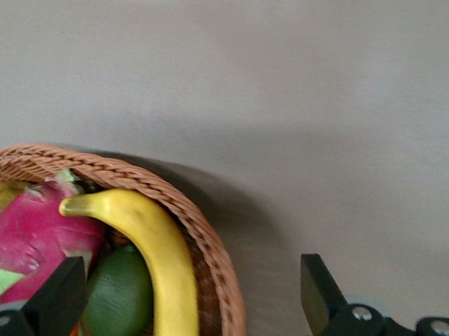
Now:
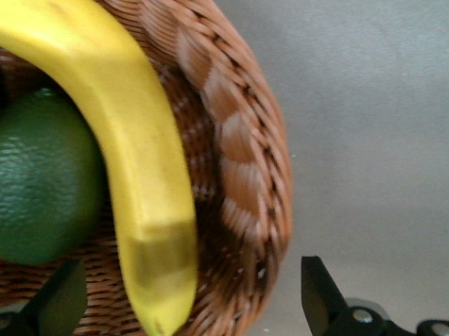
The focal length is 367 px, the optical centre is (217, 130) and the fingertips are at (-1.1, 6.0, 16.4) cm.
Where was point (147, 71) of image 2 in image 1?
[179, 247]
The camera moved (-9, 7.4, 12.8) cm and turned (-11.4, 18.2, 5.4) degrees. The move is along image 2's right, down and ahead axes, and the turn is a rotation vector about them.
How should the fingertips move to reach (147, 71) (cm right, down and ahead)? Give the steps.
In image 1: (179, 247)
Lens distortion: small
With the camera's turn undone = (179, 247) rotated by (11.4, -18.2, -5.4) degrees = (66, 185)
Shift in y = 185 - 71 = 114 px
Pixels from centre = 185 - 130 = 55 px
Depth = (focal length · move down - pixels from centre · move ahead) / shift = (367 · 7.4 - 55 · 12.8) / 114 = (2715.8 - 704) / 114 = 2011.8 / 114 = 17.6 cm
Right of the camera = (x - centre x) · depth / focal length = (147 - 217) · 17.6 / 367 = -3.4 cm
Down from the camera = (y - centre y) · depth / focal length = (71 - 130) · 17.6 / 367 = -2.8 cm
Offset = (right, down, depth) - fingertips = (-3.4, -2.8, 17.6) - (-1.1, 6.0, 16.4) = (-2.3, -8.8, 1.2) cm
Between the fingers? no
